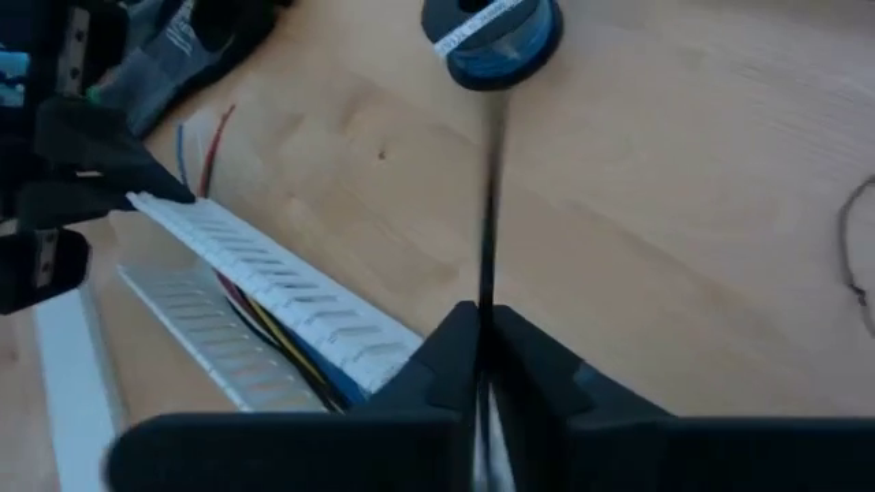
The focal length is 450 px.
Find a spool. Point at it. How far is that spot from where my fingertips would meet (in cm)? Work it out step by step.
Where the fingertips would meet: at (486, 325), depth ≈ 10.9 cm
Spool: at (496, 38), depth ≈ 21.1 cm
Forward = object depth - fingertip depth = 21.1 - 10.9 = 10.2 cm
Right of the fingertips ≈ 1.5 cm
Down from the fingertips ≈ -11.8 cm
Total distance = sqrt(forward^2 + right^2 + down^2) = sqrt(10.2^2 + 1.5^2 + (-11.8)^2) = 15.7 cm
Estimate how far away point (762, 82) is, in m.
0.180
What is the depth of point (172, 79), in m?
0.387
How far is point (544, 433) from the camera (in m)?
0.067
